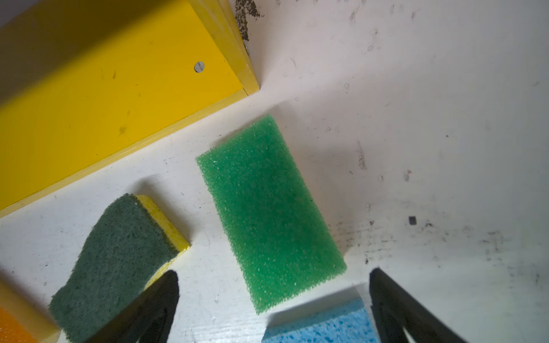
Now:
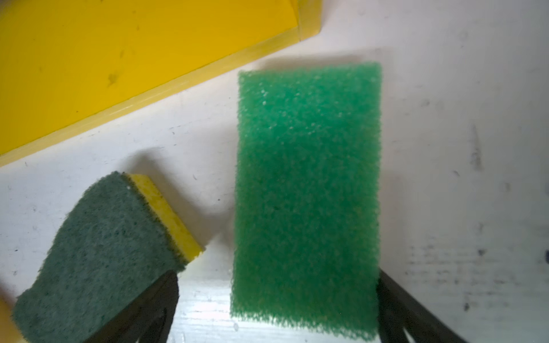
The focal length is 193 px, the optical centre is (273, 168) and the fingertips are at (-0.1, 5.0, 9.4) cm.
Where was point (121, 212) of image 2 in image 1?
[131, 222]
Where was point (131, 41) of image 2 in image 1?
[135, 104]
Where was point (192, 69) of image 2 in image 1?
[177, 120]
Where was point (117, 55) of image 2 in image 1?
[125, 114]
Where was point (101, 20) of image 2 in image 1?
[113, 91]
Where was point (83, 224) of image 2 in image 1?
[104, 232]
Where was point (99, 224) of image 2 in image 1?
[115, 232]
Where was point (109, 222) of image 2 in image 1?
[122, 230]
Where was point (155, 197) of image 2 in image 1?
[155, 210]
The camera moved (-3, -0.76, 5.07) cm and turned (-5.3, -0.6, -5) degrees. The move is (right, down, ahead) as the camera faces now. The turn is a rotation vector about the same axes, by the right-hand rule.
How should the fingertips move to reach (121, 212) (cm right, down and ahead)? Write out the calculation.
Same point in image 1: (131, 222)
Lens distortion: small, but non-square pixels can throw off triangulation
Estimated depth ≈ 10.8 cm
Right of the camera ≈ -8.5 cm
Down from the camera ≈ 2.3 cm
From the fingertips = (right, down, depth) - fingertips = (-8.5, 2.3, 10.8) - (-0.1, 5.0, 9.4) = (-8.4, -2.7, 1.4) cm
Between the fingers? no
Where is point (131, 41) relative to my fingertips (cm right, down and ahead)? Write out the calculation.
Same point in image 1: (135, 104)
Lens distortion: small
Corrected for the turn = (135, 104) rotated by (5.3, 0.6, 5) degrees = (140, 72)
Disparity in y = 72 - 41 = 31 px
Pixels from centre = 72 - 168 = -96 px
Depth = (focal length * move down - pixels from centre * move ahead) / disparity = (193 * (-0.76) - (-96) * 5.07) / 31 = (-146.68 - (-486.72)) / 31 = 340.04 / 31 = 11.0 cm
Right of the camera ≈ -8.2 cm
Down from the camera ≈ -6.8 cm
From the fingertips = (right, down, depth) - fingertips = (-8.2, -6.8, 11.0) - (-0.1, 5.0, 9.4) = (-8.1, -11.8, 1.6) cm
Between the fingers? no
